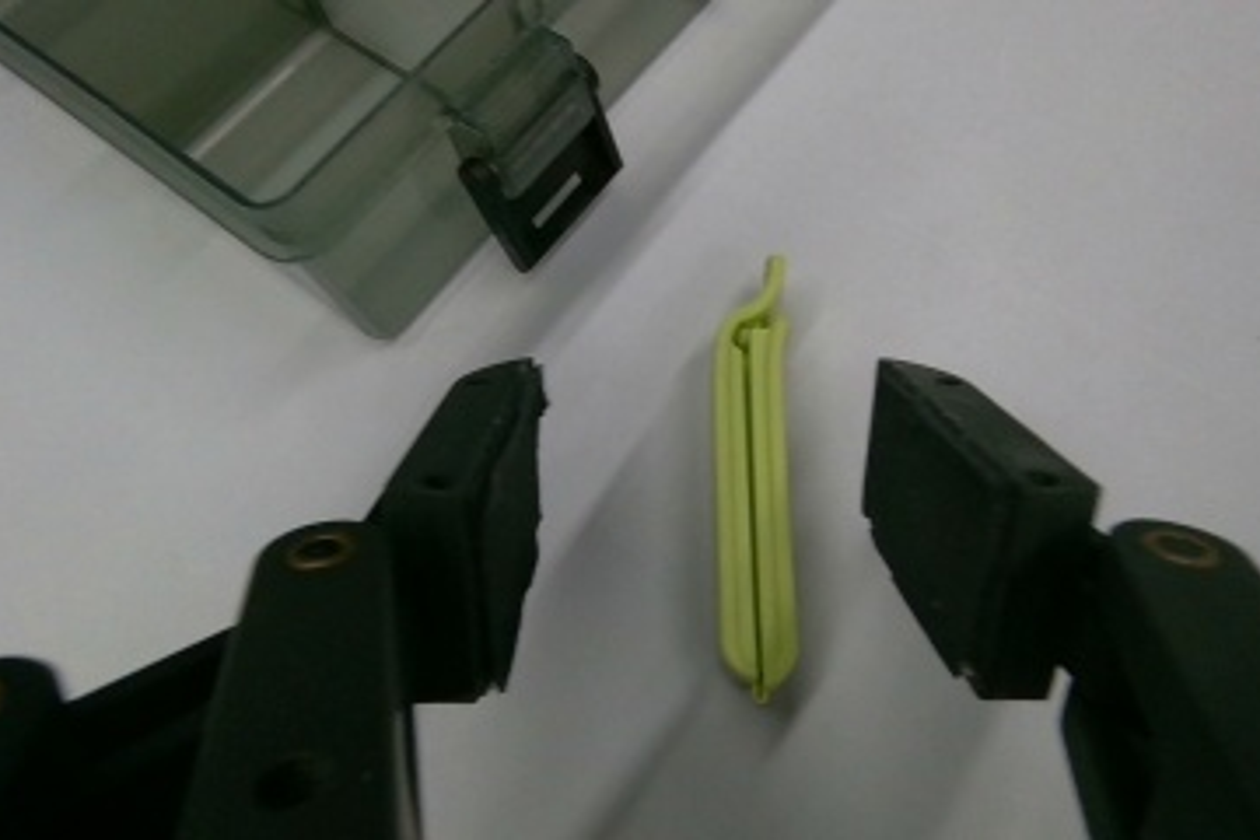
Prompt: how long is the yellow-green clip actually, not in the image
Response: Approx. 5.8 cm.

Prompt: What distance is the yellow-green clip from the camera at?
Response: Approx. 10.7 cm.

